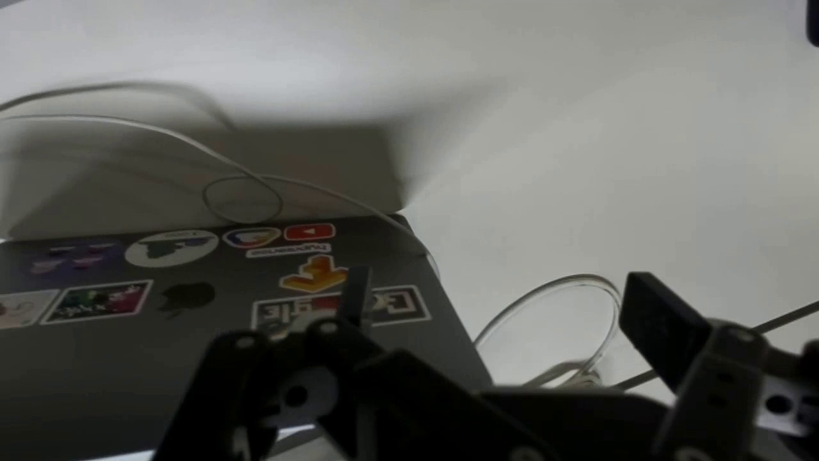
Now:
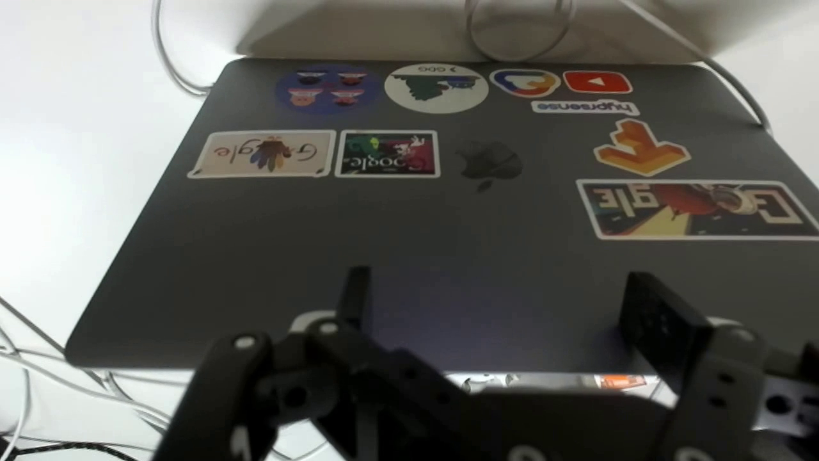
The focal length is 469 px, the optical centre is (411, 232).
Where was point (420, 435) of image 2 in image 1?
on the gripper
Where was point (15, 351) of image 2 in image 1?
out of view
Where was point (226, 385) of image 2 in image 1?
on the gripper
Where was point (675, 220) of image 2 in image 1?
hidden
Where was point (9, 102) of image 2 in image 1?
out of view
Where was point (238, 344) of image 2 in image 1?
on the gripper
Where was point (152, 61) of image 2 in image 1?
out of view
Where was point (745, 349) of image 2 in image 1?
on the gripper
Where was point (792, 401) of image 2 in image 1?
on the gripper
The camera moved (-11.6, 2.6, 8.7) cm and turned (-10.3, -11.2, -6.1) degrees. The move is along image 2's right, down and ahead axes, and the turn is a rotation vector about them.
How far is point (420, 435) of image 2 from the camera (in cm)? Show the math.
Match in image 1: it moves with the camera, so can't triangulate
Depth by eye ≈ 8.0 cm
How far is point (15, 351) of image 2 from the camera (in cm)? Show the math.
Match in image 1: out of view, so can't triangulate
Depth by eye ≈ 45.7 cm
